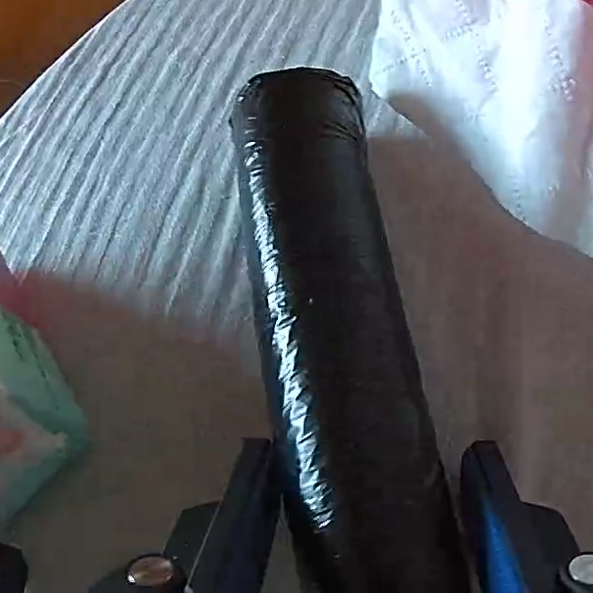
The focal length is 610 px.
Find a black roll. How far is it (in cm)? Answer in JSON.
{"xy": [368, 508], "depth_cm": 9.8}
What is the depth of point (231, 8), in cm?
21.6
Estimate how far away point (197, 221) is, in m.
0.171
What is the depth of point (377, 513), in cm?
9.8
